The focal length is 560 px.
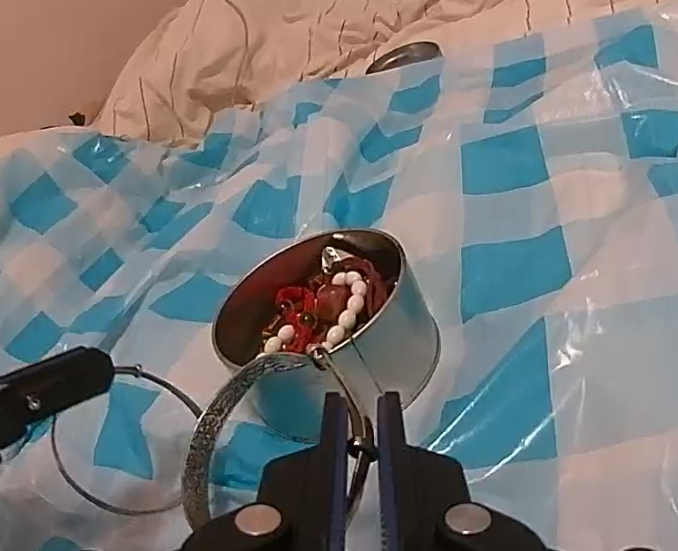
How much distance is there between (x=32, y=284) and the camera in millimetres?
458

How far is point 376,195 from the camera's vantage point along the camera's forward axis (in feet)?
1.275

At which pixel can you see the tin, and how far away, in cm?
(397, 330), 23.0 cm

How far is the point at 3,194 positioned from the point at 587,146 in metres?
0.502

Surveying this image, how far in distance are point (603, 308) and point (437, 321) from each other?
0.097 meters

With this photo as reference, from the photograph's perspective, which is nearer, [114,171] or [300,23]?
[114,171]

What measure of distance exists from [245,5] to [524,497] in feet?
2.990

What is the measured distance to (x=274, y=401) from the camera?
0.238 meters

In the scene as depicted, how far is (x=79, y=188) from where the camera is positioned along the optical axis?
53.1 cm

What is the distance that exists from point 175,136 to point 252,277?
54.9cm

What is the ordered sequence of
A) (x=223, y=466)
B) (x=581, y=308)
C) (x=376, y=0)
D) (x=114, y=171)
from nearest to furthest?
(x=581, y=308) < (x=223, y=466) < (x=114, y=171) < (x=376, y=0)

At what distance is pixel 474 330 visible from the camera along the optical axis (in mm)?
249

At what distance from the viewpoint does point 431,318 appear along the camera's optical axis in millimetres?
262

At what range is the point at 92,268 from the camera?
0.514 meters

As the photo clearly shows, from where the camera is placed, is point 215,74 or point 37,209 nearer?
point 37,209

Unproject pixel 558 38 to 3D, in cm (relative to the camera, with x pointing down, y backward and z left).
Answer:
(-24.9, -51.5, -22.8)

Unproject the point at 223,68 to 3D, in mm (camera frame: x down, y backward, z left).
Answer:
(-314, -799, 178)

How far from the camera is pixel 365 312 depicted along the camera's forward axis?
0.843ft
